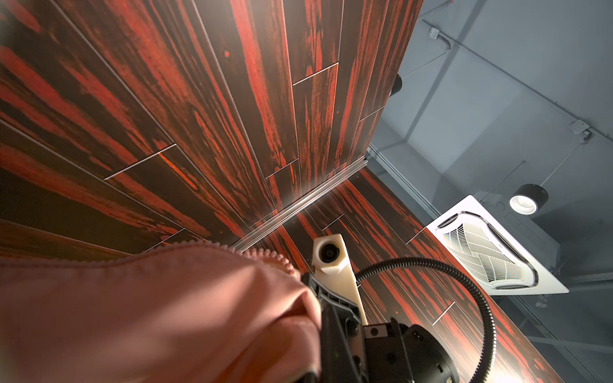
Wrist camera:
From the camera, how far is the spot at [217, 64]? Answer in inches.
11.9
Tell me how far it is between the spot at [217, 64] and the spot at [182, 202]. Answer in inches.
11.1
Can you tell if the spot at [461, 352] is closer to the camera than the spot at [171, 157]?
No.
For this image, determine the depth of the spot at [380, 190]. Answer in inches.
35.7
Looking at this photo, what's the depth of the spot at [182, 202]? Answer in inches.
18.0
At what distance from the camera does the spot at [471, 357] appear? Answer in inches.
26.5
